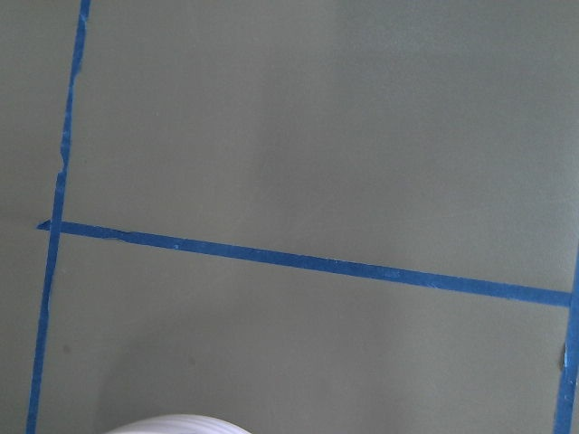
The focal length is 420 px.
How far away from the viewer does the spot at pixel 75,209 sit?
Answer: 35.2 centimeters
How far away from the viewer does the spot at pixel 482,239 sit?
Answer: 28.6 centimeters
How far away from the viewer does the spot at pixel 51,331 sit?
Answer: 35.5 centimeters
